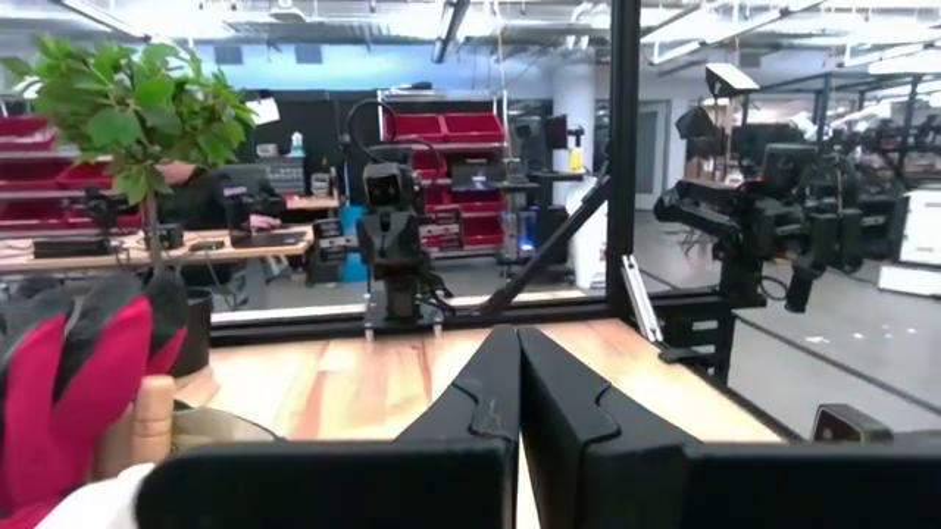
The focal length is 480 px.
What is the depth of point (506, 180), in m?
4.693
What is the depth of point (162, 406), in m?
0.231
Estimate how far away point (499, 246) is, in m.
4.980
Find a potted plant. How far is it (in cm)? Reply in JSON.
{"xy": [138, 108], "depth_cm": 52.1}
